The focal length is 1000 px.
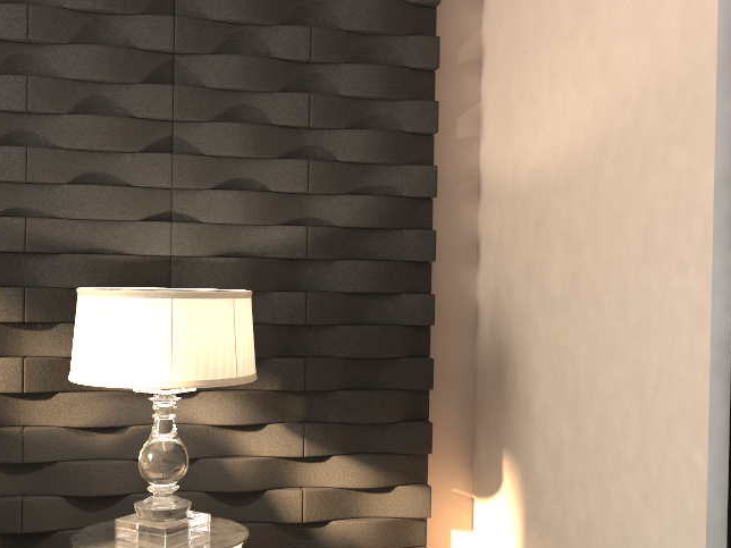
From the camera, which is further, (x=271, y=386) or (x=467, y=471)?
(x=467, y=471)

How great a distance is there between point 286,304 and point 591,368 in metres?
1.06

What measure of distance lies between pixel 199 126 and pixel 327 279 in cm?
59

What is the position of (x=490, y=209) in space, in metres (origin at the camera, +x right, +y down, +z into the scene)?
(0.39, -0.20, 3.07)

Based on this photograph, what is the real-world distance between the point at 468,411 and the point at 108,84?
149cm

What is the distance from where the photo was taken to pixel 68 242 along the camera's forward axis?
9.51 feet

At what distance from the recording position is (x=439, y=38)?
309 cm

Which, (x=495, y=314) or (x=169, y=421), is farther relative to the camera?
(x=495, y=314)

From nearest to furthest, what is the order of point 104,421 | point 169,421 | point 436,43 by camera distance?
point 169,421 → point 104,421 → point 436,43

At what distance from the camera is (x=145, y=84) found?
9.62 ft

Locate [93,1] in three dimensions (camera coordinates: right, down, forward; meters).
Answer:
(-0.77, -0.77, 2.89)

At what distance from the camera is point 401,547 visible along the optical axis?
3092mm

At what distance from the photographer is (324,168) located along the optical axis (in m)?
3.02

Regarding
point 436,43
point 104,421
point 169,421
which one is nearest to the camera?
point 169,421

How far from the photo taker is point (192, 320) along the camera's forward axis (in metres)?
2.37

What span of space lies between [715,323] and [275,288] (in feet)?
5.07

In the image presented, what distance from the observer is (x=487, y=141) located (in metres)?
3.12

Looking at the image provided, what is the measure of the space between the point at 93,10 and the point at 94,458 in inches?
50.9

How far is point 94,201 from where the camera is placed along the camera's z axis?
2890 mm

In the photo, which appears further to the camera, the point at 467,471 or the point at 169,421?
the point at 467,471

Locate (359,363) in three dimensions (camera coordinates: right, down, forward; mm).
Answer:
(-19, 277, 3078)

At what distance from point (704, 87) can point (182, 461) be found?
1536 millimetres

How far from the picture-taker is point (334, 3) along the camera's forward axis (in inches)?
120
